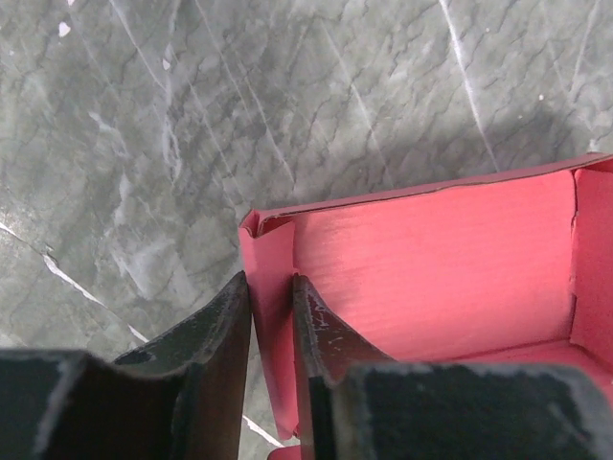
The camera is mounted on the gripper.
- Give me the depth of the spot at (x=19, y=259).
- Along the camera's viewing axis, the spot at (x=19, y=259) is 15 cm out.
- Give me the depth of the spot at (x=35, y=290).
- Along the camera's viewing axis, the spot at (x=35, y=290) is 15 cm out.
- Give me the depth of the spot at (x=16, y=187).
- Along the camera's viewing axis, the spot at (x=16, y=187) is 14 cm out.
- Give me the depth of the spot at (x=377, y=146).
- Along the camera's viewing axis, the spot at (x=377, y=146) is 16 cm out.
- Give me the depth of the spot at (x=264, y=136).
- Along the camera's viewing axis, the spot at (x=264, y=136) is 15 cm out.
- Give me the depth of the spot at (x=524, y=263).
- Along the camera's viewing axis, the spot at (x=524, y=263) is 16 cm out.
